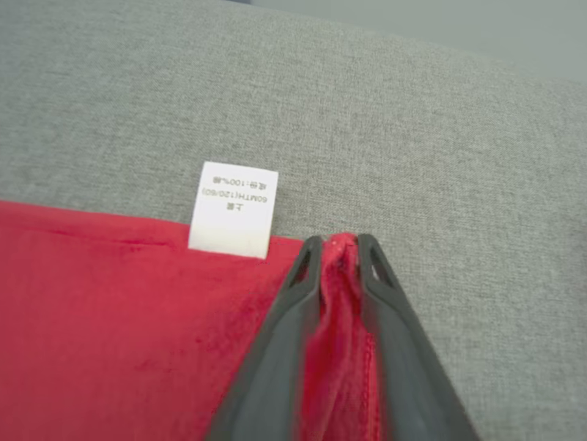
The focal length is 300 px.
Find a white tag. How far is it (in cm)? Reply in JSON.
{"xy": [237, 188], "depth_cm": 10.2}
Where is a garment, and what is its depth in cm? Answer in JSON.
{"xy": [98, 319], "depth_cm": 9.1}
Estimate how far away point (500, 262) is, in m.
0.131
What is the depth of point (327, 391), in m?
0.093
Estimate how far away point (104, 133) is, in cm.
12.1
